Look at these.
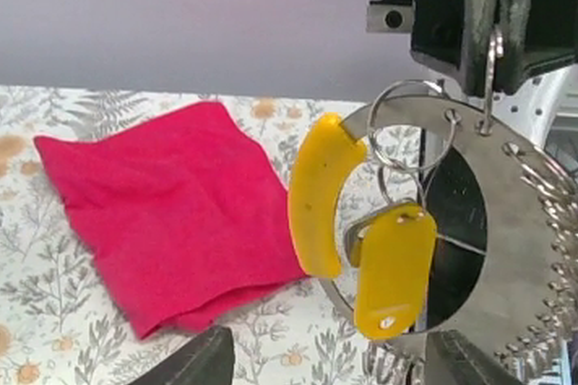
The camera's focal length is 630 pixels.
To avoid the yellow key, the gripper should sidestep left.
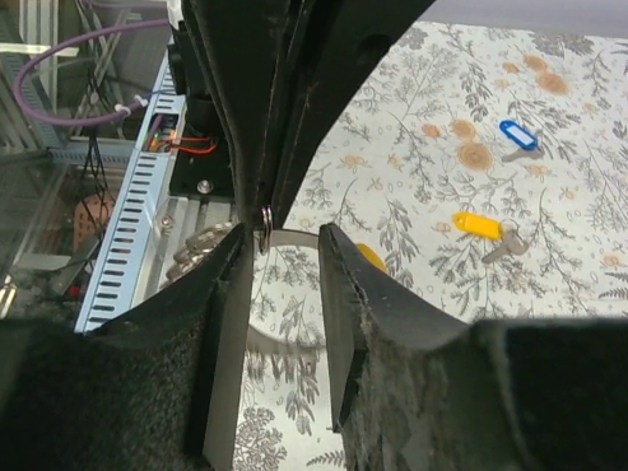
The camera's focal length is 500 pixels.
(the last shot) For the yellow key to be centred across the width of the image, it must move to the left.
